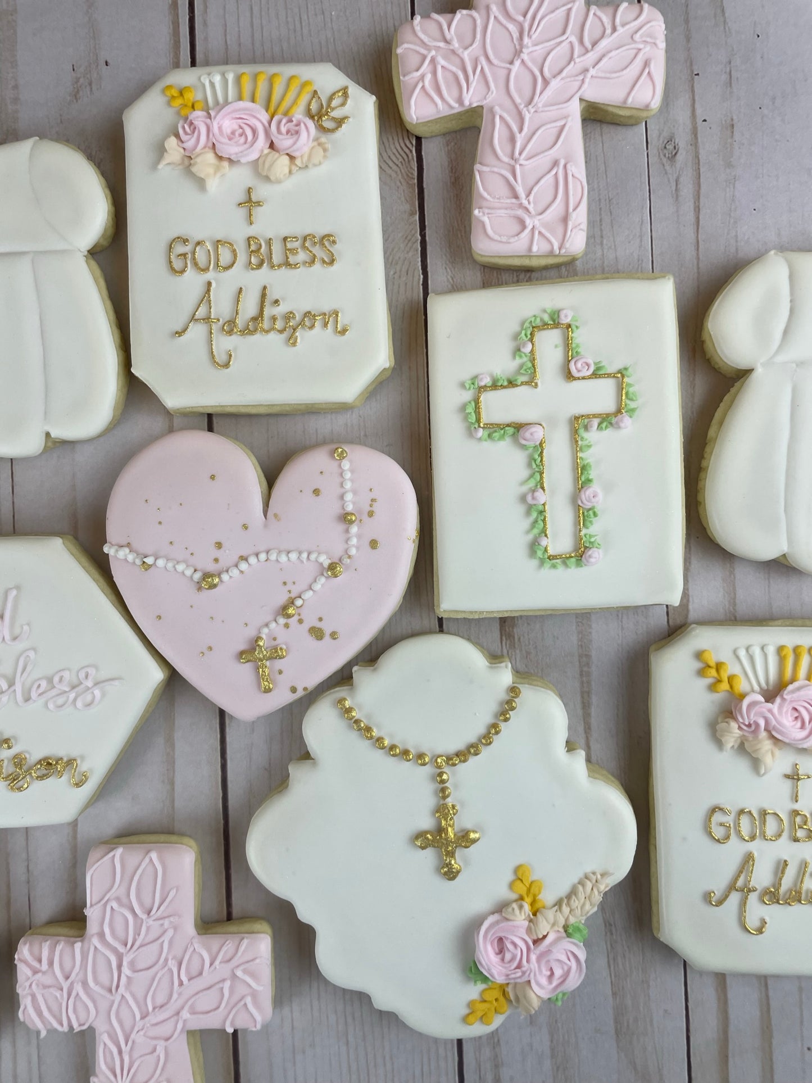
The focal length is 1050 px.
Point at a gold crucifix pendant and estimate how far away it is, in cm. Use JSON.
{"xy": [447, 839], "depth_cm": 27.0}
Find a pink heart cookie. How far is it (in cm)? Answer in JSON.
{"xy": [259, 562], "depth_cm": 27.2}
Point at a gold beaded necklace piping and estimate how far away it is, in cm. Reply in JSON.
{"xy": [442, 778], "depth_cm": 26.9}
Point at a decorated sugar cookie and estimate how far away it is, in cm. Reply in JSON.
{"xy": [445, 839], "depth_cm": 27.0}
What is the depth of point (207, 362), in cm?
27.2
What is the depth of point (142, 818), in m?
0.29
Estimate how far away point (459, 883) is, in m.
0.27
